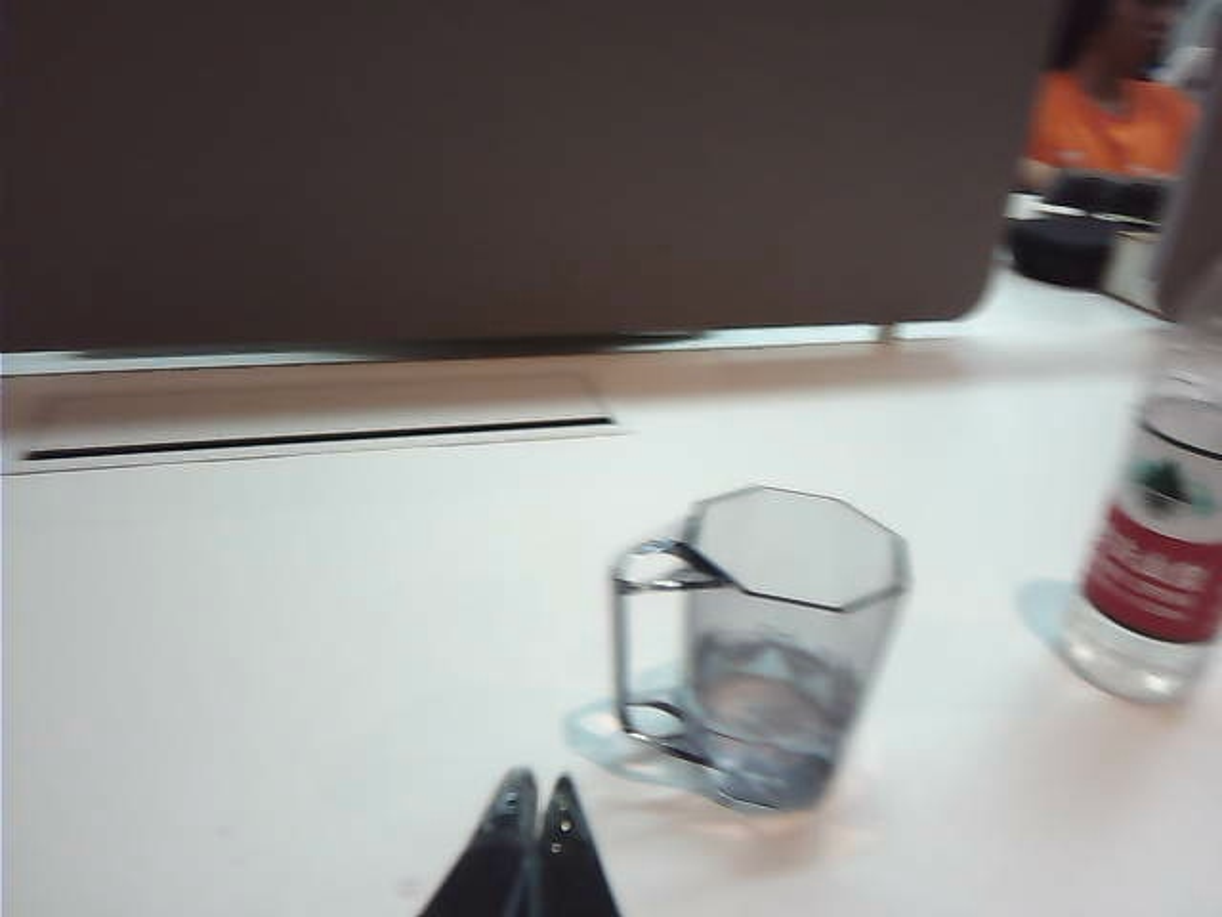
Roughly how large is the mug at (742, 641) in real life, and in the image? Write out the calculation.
True size ≈ 12.5 cm
Edges: (699, 794), (786, 489)
Size in pixels = sqrt((786 - 699)^2 + (794 - 489)^2) = 317 px
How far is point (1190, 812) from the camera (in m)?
0.348
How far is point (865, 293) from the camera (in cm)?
79.6
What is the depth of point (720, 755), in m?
0.325
